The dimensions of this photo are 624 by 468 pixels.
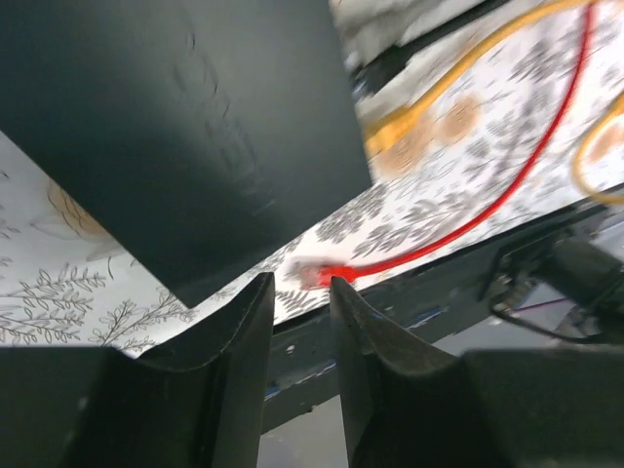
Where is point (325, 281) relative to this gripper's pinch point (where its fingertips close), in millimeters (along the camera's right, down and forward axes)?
(14, 9, 91)

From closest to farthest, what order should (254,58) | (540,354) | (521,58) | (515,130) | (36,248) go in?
(540,354) → (254,58) → (36,248) → (521,58) → (515,130)

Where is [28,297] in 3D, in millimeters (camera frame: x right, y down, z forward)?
(-108, 24, 148)

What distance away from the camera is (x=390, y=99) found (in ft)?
0.61

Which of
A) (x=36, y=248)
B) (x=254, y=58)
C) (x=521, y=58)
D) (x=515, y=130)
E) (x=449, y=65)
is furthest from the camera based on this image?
(x=515, y=130)

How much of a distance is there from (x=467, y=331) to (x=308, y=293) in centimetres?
27.6

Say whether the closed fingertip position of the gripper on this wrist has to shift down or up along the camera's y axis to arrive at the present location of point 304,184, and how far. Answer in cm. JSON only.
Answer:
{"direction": "up", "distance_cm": 3.9}

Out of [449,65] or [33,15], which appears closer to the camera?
[33,15]

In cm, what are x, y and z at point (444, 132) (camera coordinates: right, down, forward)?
(8.1, -6.1, 22.0)

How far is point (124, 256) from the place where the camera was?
15.9 cm

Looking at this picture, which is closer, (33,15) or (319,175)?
(33,15)

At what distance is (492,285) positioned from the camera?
381mm

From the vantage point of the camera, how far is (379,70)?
166 millimetres

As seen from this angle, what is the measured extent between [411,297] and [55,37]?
29.0 centimetres

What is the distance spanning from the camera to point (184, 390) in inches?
1.80

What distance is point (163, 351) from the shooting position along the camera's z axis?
0.244 feet

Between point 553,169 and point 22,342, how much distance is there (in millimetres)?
382

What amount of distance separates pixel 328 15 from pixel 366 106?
67 millimetres

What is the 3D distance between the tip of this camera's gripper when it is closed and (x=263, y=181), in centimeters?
4.2

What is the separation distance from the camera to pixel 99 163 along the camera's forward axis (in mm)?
109

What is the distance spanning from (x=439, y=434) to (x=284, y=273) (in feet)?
0.59

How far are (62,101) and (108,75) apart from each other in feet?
0.04

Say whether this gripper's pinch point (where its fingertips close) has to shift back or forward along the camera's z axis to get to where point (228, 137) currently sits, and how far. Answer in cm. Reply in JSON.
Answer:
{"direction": "back", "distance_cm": 2.4}

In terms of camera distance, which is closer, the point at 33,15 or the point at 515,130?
the point at 33,15

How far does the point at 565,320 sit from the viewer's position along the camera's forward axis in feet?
1.43

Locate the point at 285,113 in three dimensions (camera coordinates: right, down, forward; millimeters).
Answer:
(-6, -42, 130)

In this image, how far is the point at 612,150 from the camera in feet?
1.20
